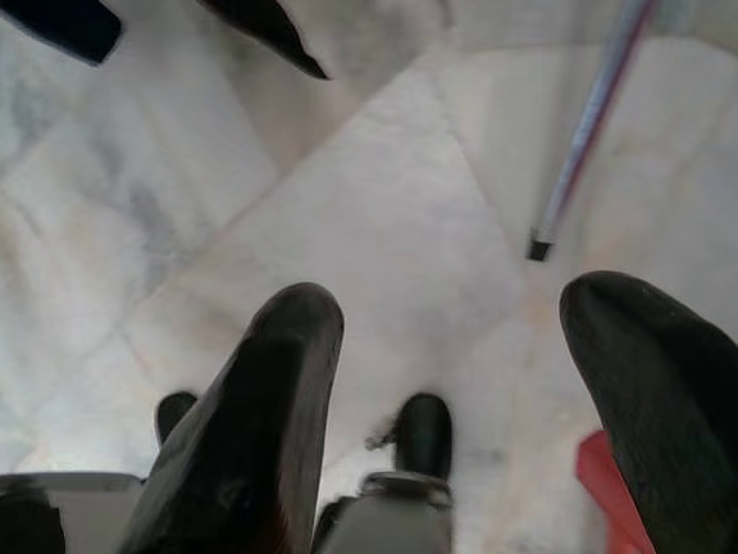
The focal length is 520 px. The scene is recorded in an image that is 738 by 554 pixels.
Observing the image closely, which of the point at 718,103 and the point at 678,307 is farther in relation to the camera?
the point at 718,103

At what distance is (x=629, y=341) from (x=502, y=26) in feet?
2.165

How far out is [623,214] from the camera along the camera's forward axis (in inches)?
24.25

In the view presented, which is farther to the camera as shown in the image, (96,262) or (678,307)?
(96,262)

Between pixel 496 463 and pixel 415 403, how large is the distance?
0.409ft

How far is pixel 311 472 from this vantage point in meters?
0.076

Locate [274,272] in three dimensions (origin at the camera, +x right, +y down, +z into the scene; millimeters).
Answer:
(-122, -6, 663)

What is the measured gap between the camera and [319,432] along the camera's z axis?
0.271 feet

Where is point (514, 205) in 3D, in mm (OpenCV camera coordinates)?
(178, -88, 628)

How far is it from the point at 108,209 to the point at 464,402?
1.754ft

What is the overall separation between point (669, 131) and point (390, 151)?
341 millimetres

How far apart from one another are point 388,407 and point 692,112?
1.696 ft

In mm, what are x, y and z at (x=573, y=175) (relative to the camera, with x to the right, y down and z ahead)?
(205, -103, 513)

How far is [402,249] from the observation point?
2.114ft

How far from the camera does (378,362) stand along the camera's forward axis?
644mm

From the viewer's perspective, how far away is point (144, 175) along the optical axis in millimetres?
691

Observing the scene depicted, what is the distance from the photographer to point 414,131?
647 millimetres

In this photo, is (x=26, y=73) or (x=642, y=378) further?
(x=26, y=73)

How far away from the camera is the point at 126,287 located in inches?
27.10

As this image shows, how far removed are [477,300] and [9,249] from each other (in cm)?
64.3

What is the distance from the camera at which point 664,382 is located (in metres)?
0.068
